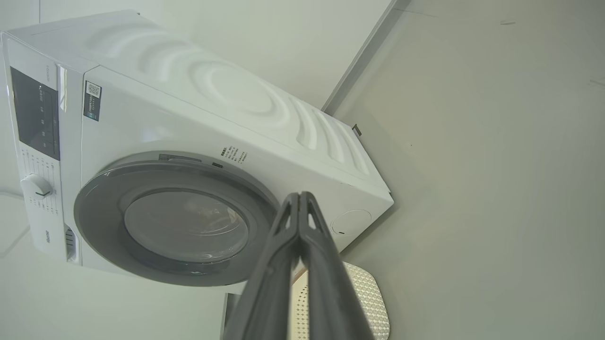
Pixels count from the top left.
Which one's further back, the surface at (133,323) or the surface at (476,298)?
surface at (133,323)
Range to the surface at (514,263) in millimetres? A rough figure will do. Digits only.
358
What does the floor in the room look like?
It is a plain, smooth, greyish floor.
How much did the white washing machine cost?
The photo can't tell us what the washing machine cost.
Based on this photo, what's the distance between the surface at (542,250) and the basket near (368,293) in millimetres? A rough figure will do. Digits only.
306
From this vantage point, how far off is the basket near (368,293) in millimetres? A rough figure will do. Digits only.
493
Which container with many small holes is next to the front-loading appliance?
A pale perforated basket
